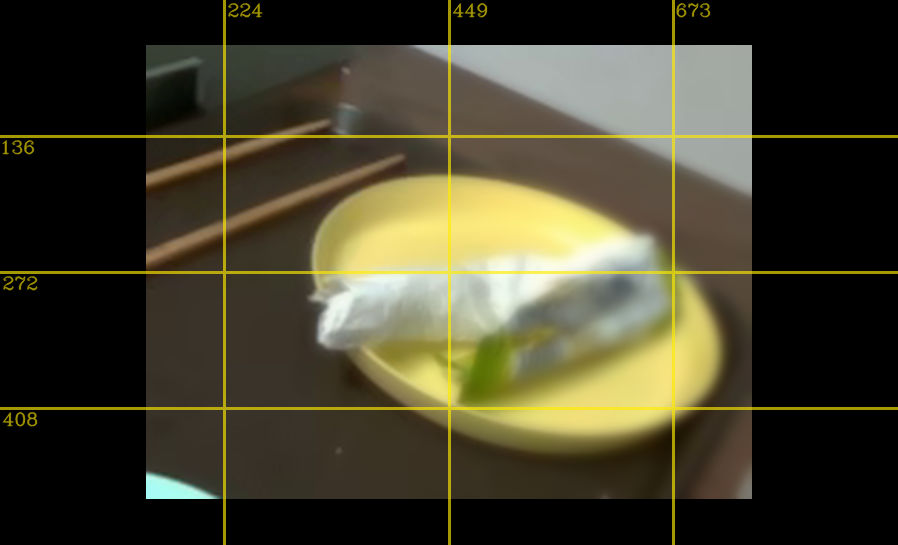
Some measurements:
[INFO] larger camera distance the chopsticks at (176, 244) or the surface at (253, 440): the chopsticks at (176, 244)
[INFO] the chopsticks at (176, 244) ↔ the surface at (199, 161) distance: 7.5 cm
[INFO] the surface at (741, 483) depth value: 37.4 cm
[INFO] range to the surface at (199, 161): 47.4 cm
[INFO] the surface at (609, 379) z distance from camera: 40.0 cm
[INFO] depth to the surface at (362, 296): 35.2 cm
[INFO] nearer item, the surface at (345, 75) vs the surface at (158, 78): the surface at (158, 78)
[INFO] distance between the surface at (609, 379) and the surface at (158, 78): 27.6 cm
